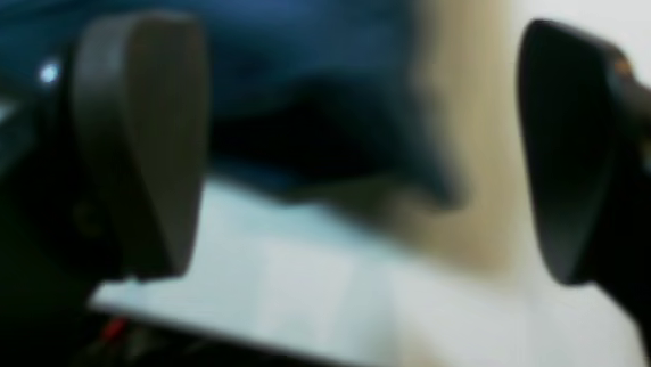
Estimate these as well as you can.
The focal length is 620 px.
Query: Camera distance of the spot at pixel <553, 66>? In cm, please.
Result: ~9.0 cm.
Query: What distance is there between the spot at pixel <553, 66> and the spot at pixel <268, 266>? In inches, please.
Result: ~4.5 in.
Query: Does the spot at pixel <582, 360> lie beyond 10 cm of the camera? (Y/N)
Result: Y.
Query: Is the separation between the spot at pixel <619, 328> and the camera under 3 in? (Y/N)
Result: N.
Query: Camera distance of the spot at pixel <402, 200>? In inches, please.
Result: ~7.1 in.
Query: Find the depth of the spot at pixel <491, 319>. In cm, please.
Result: ~17.2 cm.
